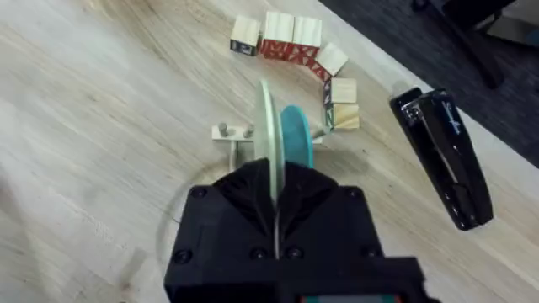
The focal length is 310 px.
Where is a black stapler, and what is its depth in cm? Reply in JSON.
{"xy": [445, 160], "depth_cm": 35.3}
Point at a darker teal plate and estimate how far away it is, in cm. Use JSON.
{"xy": [296, 138], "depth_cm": 27.2}
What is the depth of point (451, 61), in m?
1.374
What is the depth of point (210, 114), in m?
0.358
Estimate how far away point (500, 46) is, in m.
1.417
